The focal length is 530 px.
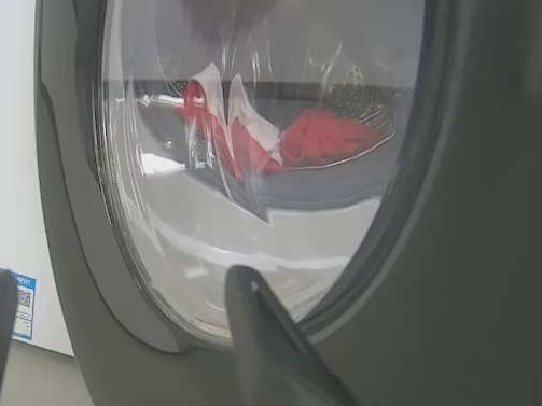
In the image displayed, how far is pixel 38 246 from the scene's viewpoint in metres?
0.546

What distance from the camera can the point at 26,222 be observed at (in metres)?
0.533

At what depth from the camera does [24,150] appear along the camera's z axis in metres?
0.489

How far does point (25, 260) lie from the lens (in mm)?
556
